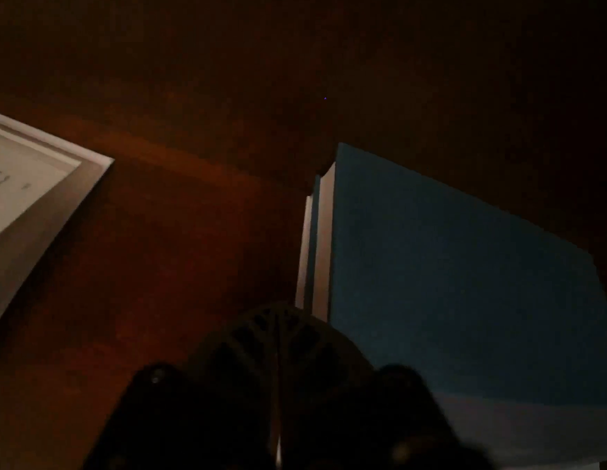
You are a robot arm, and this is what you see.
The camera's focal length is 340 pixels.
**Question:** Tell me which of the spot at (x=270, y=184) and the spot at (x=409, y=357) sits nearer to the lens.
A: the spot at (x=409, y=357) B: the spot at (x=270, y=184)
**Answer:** A

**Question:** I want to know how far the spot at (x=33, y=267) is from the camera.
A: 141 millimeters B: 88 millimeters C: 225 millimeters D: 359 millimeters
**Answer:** A

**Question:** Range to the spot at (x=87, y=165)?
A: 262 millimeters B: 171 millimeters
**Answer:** B

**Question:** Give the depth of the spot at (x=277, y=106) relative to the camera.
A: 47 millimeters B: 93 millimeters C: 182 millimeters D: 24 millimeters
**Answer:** C

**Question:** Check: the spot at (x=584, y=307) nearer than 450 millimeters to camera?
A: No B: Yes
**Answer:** B

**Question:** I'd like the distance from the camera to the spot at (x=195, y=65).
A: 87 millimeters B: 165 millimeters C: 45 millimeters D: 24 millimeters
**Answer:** B

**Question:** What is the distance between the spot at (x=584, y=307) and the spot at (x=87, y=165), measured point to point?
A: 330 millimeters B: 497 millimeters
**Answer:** A

